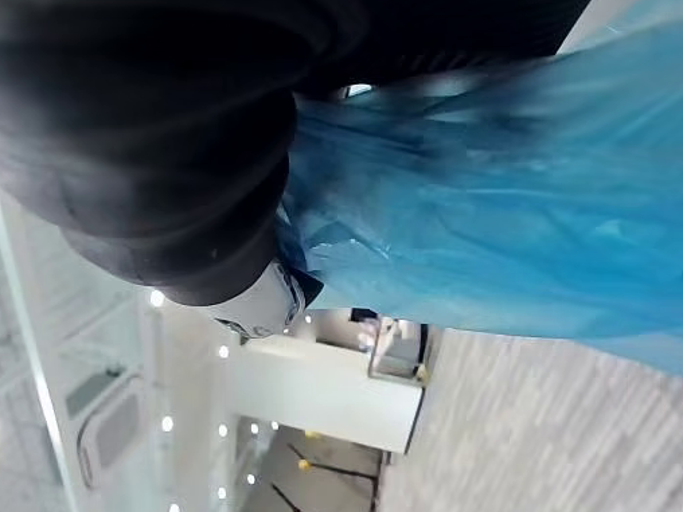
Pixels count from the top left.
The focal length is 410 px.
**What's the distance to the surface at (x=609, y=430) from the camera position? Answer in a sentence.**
The depth is 48.0 inches.

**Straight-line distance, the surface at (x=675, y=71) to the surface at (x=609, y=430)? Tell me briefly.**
Estimated: 56.4 inches.

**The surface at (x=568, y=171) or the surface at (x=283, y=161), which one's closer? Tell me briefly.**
The surface at (x=283, y=161).

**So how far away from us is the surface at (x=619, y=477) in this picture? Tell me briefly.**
44.2 inches.

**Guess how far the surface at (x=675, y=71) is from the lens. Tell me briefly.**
Estimated at 4.9 inches.

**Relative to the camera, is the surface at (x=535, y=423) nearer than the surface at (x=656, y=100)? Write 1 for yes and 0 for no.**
0

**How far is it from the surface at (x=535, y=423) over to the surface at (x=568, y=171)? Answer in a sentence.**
They're about 74.6 inches apart.

